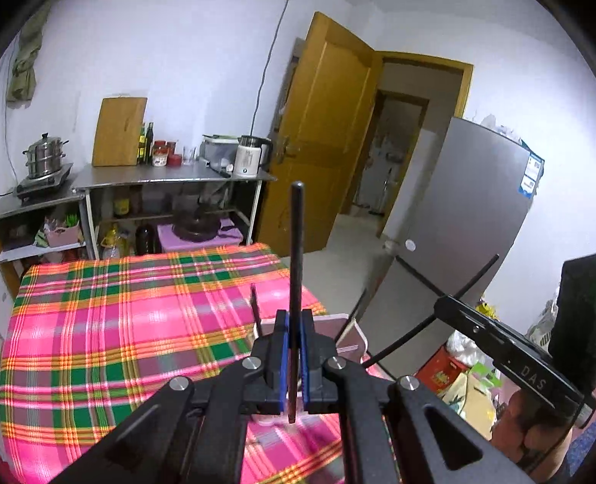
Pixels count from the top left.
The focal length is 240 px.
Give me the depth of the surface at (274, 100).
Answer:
156.3cm
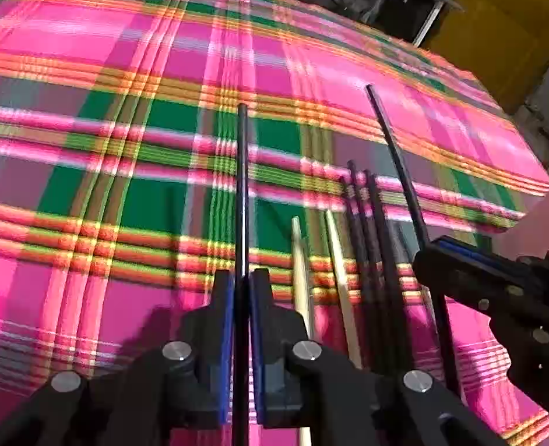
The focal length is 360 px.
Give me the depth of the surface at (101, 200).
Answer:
18.2cm
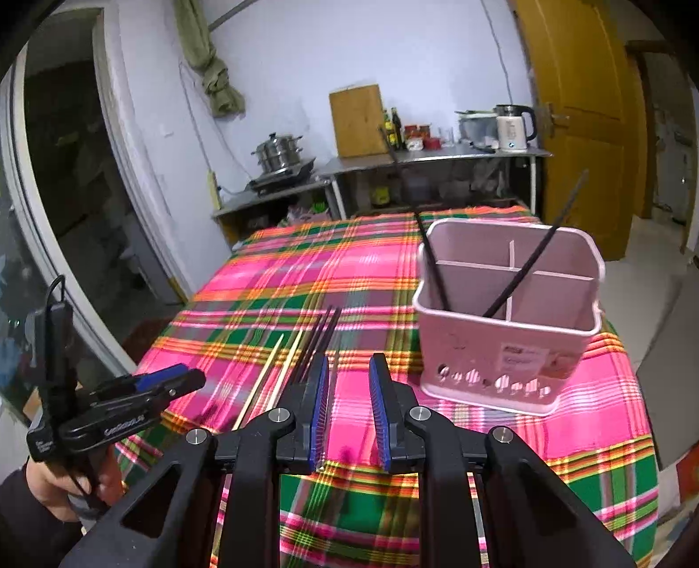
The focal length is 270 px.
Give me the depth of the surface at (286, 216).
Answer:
147.3cm
